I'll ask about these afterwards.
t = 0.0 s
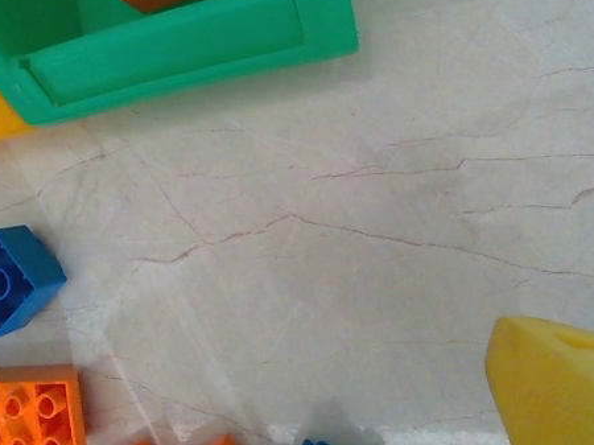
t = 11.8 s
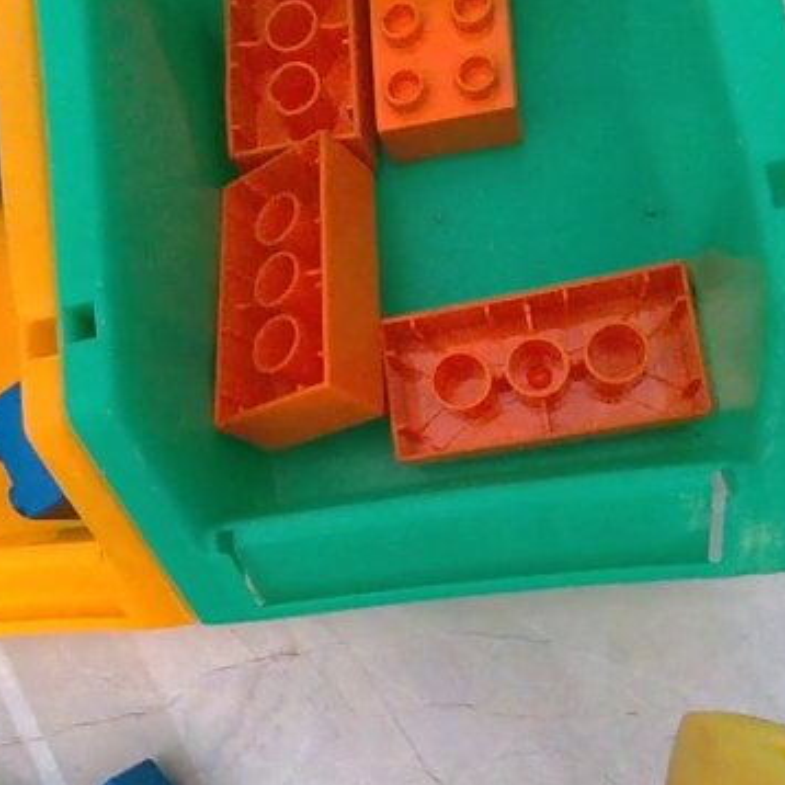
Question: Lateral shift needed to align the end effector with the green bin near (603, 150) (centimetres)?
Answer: Right by 6.7 centimeters.

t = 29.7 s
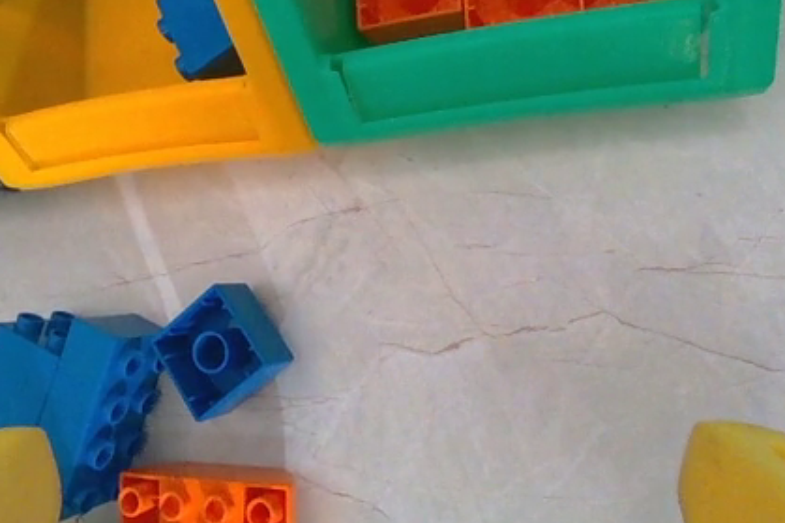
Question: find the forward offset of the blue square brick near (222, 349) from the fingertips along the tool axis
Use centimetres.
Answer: 12.4 centimeters.

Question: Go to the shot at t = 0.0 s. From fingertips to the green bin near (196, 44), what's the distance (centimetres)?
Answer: 9.7 centimeters.

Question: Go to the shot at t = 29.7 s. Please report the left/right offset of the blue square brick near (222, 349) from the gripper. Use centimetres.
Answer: Left by 4.5 centimeters.

